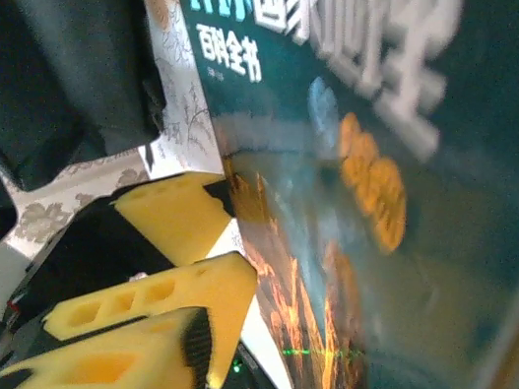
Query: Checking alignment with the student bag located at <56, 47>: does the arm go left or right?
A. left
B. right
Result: A
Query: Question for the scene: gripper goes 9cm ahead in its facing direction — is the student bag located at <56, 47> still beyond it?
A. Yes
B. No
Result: A
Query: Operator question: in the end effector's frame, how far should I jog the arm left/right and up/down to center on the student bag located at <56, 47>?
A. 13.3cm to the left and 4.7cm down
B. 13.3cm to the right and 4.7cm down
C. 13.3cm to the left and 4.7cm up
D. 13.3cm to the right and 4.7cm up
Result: C
